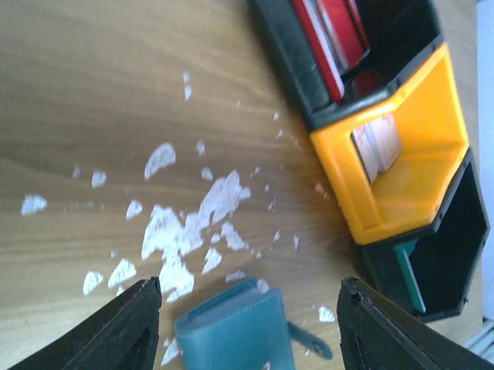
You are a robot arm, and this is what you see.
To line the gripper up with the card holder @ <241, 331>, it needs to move 4 millimetres to the left.
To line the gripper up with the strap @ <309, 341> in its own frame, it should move 49 millimetres to the right and 135 millimetres down.
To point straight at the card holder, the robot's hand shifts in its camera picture down.
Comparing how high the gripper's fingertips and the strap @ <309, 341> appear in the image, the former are higher.
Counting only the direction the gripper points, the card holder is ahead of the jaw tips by 66 millimetres.
